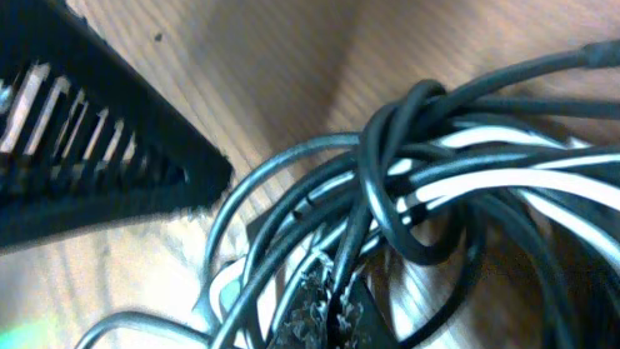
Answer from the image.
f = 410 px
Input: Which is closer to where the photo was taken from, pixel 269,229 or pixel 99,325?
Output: pixel 269,229
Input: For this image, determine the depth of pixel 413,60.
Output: 0.139 m
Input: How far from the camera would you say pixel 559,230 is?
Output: 0.110 m
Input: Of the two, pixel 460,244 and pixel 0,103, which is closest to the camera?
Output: pixel 0,103
